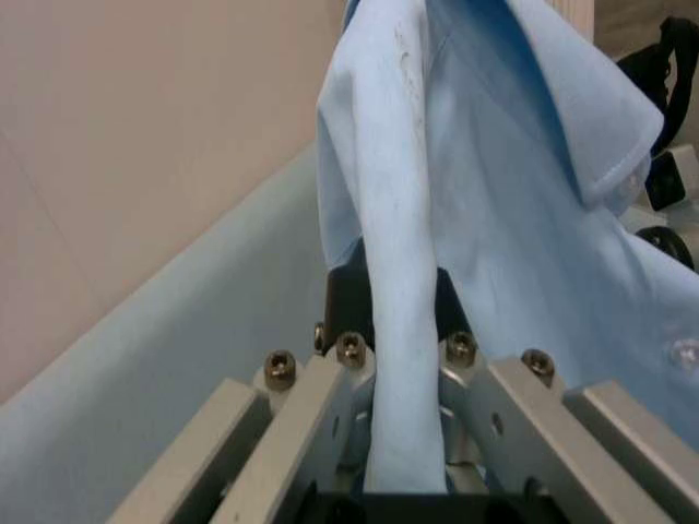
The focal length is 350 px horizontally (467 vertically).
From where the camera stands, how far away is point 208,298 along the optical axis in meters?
0.576

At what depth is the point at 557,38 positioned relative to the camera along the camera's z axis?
14.0 centimetres

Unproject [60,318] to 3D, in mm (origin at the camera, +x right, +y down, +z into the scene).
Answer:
(-408, 57, 500)

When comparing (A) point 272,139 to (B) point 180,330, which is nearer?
(B) point 180,330

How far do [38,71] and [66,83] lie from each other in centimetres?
2.9

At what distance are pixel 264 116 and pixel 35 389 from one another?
0.521 m

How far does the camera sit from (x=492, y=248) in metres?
0.163

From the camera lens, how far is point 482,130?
0.532 ft

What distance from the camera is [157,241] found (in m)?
0.603

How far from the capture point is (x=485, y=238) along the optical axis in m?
0.164

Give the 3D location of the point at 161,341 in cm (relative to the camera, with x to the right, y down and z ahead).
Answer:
(-28.0, 8.6, 53.2)

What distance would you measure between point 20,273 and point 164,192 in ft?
0.692

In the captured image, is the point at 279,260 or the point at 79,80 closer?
the point at 79,80

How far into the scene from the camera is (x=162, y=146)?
596mm

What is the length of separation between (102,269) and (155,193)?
12.2cm

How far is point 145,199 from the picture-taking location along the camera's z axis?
58.2cm

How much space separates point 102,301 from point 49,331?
0.069 m

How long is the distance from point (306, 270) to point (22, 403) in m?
0.460

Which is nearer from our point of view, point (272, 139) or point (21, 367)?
point (21, 367)

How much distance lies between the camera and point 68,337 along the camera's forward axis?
1.675ft

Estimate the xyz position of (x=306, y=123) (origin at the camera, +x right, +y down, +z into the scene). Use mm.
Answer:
(-96, -252, 844)
